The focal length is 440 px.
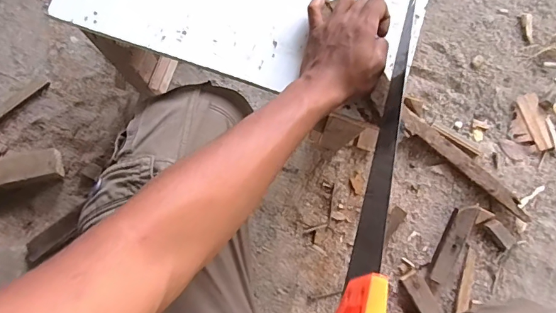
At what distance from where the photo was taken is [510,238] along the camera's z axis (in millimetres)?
715

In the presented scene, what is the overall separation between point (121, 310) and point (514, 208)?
65.6 cm

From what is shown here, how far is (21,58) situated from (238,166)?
0.583 m

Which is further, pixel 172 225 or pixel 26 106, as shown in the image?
pixel 26 106

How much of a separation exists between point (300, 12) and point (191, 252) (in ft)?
1.047

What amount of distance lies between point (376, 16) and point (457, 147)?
363 millimetres

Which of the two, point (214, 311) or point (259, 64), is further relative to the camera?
point (259, 64)

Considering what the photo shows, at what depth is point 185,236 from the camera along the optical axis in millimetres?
301

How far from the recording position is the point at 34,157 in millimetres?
678

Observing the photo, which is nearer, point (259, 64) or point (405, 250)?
point (259, 64)

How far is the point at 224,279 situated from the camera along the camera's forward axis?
1.451ft

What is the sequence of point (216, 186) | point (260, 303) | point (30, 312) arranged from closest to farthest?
point (30, 312), point (216, 186), point (260, 303)

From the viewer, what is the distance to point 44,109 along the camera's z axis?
2.423 feet

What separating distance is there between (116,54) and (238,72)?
197 millimetres

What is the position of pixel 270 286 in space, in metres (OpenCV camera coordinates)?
(-0.011, 0.201, 0.714)

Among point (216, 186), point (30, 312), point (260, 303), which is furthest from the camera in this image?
point (260, 303)

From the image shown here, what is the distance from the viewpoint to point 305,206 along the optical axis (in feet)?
2.434

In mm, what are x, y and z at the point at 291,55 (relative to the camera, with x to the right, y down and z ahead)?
(16, -118, 497)

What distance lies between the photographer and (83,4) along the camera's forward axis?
19.53 inches

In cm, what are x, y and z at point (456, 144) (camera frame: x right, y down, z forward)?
(30.5, -2.2, 75.0)

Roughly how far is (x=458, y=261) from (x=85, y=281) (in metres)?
0.618

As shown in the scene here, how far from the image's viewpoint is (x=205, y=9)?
1.645 ft

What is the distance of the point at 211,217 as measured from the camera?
31.9 cm
